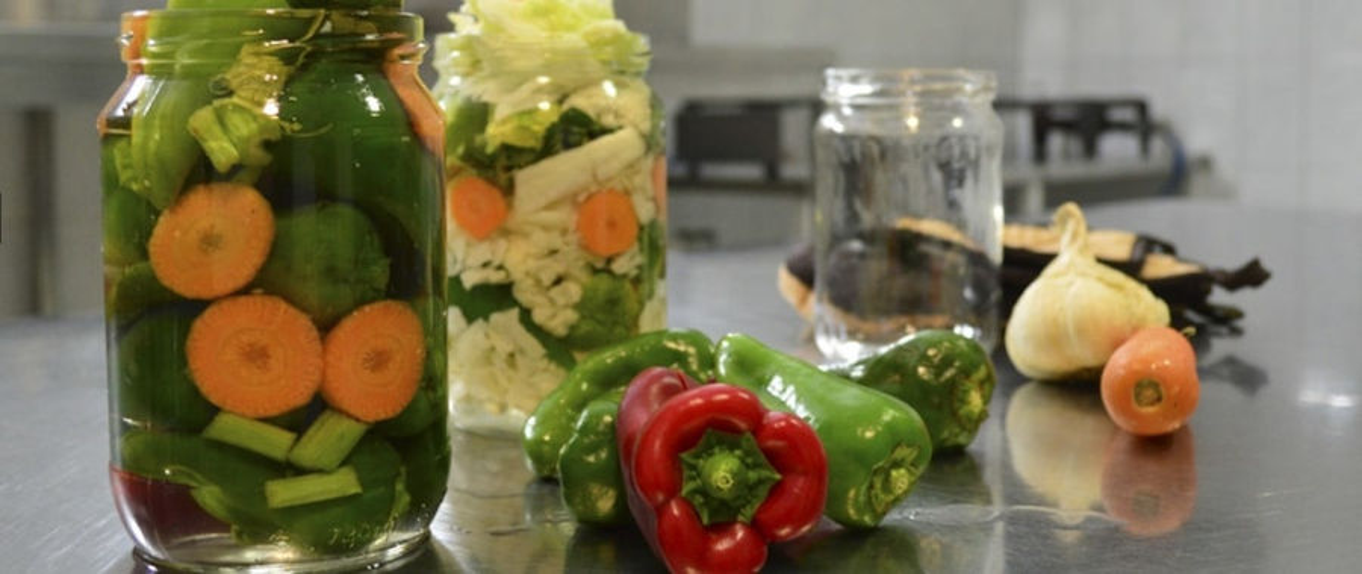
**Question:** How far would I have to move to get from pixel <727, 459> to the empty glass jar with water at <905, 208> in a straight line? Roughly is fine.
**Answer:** 41 cm

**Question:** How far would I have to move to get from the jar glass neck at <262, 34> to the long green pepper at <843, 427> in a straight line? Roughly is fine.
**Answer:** 21 cm

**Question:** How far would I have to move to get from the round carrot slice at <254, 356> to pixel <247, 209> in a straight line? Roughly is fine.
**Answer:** 4 cm

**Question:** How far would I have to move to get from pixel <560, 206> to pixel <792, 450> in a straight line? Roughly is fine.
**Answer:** 18 cm

